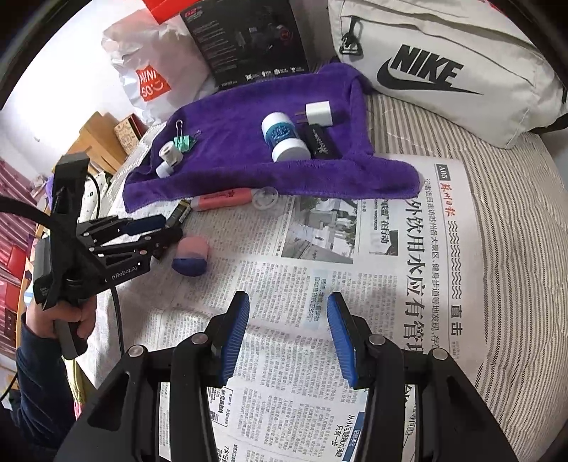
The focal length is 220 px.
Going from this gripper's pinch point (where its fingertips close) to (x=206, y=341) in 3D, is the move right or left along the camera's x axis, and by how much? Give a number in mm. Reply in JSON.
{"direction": "left", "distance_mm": 32}

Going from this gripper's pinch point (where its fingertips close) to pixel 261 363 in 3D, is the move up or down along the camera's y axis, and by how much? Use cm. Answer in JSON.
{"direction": "down", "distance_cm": 5.4}

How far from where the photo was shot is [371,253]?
6.48 inches

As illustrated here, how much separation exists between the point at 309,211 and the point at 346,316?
0.121 meters

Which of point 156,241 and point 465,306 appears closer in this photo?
point 465,306

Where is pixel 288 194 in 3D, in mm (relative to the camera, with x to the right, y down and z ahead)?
(0, -47, 209)

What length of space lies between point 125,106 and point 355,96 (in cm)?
86.3

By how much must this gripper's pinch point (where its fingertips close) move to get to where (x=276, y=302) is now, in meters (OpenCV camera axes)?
(-0.011, 0.011, 0.038)

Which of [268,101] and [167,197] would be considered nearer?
[167,197]

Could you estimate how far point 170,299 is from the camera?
192 millimetres

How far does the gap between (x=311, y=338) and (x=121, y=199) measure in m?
0.397

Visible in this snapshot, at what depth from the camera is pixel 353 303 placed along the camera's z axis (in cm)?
15.1

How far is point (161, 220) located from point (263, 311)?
17.3 centimetres

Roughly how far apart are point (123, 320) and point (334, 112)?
0.374m

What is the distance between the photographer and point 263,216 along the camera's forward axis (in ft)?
0.689

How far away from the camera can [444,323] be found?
122 millimetres

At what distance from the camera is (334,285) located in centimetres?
16.2

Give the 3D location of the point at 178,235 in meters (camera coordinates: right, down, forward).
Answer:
(-0.121, -0.007, 0.218)

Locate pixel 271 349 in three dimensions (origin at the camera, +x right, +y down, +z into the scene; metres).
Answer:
(-0.013, 0.078, 0.145)

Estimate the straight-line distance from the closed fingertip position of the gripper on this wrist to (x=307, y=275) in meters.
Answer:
0.045

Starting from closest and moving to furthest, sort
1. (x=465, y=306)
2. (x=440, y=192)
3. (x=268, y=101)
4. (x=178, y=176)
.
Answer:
(x=465, y=306) < (x=440, y=192) < (x=178, y=176) < (x=268, y=101)

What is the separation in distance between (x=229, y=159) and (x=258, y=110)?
111 millimetres

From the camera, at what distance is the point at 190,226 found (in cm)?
23.2

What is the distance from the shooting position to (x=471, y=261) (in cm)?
13.3

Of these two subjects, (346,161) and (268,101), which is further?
(268,101)

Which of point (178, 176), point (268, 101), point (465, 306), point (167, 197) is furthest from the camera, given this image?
point (268, 101)

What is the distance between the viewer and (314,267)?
173 millimetres
